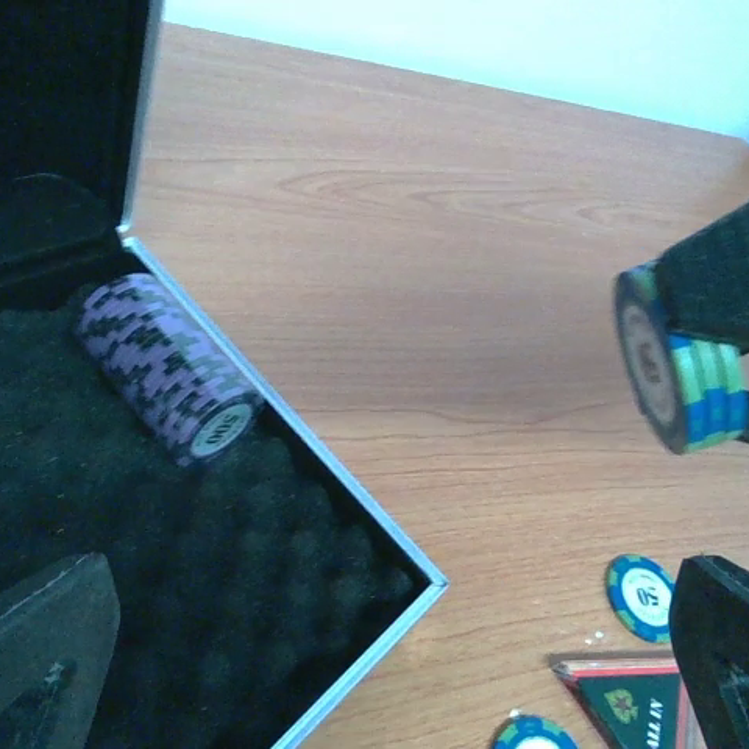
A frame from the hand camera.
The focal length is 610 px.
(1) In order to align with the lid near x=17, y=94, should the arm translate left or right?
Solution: Left.
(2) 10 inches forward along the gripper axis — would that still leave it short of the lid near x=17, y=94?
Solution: No.
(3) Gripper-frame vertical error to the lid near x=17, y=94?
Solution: 2.9 inches up.
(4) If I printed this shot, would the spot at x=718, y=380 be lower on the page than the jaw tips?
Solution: No.
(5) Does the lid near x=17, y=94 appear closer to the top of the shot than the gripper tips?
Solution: Yes.
